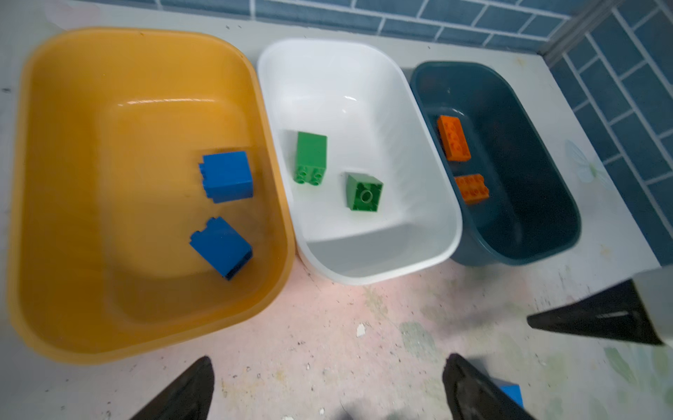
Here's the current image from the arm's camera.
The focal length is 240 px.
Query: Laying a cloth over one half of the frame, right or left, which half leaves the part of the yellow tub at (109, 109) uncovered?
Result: right
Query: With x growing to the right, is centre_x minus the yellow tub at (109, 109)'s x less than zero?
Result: no
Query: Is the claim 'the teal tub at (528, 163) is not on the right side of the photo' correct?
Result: no
